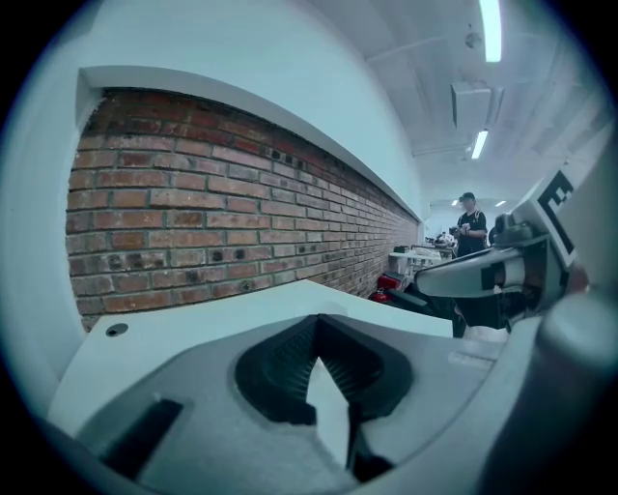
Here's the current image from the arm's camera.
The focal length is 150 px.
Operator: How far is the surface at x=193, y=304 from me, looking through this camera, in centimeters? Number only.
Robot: 37.4
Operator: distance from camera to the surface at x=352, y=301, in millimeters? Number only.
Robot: 479
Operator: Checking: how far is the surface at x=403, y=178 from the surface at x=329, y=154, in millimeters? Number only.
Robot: 1417
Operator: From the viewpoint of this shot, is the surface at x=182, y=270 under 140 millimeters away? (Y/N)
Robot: N
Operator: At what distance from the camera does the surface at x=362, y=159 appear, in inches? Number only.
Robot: 31.2
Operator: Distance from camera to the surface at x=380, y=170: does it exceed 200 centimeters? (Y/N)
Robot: N
